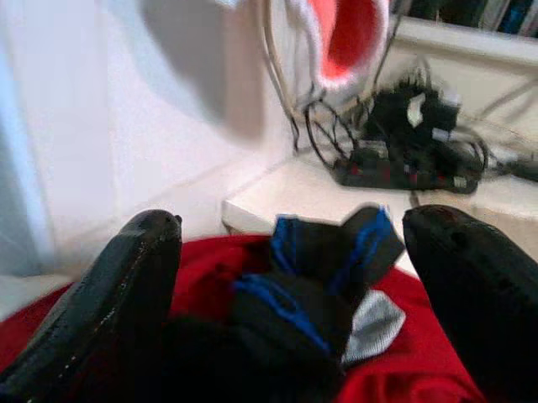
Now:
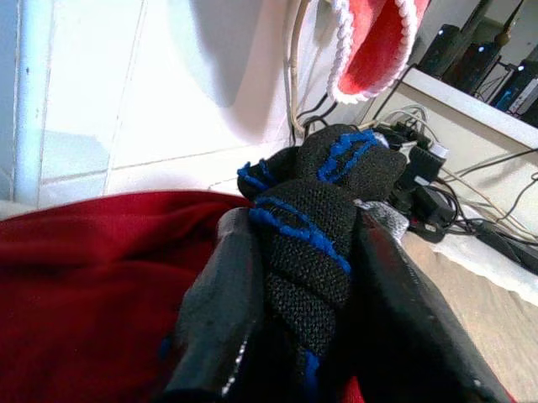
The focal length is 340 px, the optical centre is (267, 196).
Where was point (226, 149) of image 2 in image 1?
[231, 162]
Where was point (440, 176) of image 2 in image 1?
[459, 121]
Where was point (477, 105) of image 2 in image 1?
[483, 36]
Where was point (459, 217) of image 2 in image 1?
[489, 161]
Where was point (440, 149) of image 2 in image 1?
[452, 96]
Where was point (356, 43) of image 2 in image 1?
[326, 33]
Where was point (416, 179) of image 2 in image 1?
[434, 132]
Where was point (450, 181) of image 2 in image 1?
[472, 123]
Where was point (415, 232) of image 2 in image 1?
[444, 188]
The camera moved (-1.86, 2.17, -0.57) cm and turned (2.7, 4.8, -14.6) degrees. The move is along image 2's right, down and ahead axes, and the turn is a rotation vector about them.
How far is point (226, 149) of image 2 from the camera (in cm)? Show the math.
Same point in image 1: (231, 162)
Lens distortion: small
Corrected for the turn = (231, 162) rotated by (-2.7, -4.8, 14.6) degrees = (210, 166)
Parallax in y = 166 - 149 = 17 px
Pixels from centre = 166 - 196 = -30 px
Depth = (focal length * move down - pixels from centre * move ahead) / parallax = (340 * 2.17 - (-30) * (-0.57)) / 17 = (737.8 - 17.1) / 17 = 720.7 / 17 = 42.4 cm
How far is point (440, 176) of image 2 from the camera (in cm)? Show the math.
Same point in image 1: (459, 121)
Lens distortion: small
Corrected for the turn = (459, 121) rotated by (-2.7, -4.8, 14.6) degrees = (432, 185)
Parallax in y = 185 - 176 = 9 px, too small to triangulate
Depth by eye: about 75.7 cm
